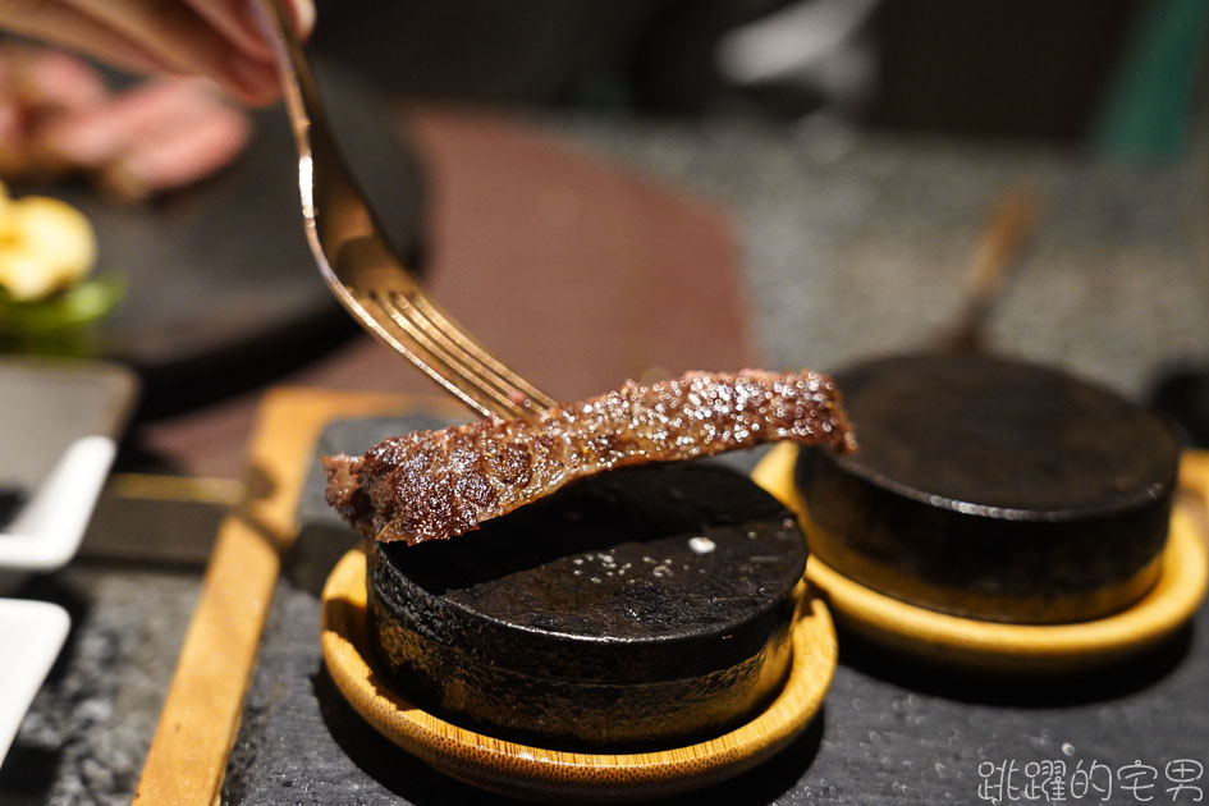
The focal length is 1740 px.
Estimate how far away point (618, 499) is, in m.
0.34
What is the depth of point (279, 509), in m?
0.40
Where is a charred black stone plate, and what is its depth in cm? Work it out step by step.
Location: (598, 610)
Opposite edges: (379, 645), (801, 576)
Size in the image = √((801 − 379)² + (645 − 576)²) = 428 px
True size ≈ 7.8 cm
Depth = focal length × true size / size in the image = 1740 × 7.8 / 428 = 31.7 cm
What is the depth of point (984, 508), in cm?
34.8
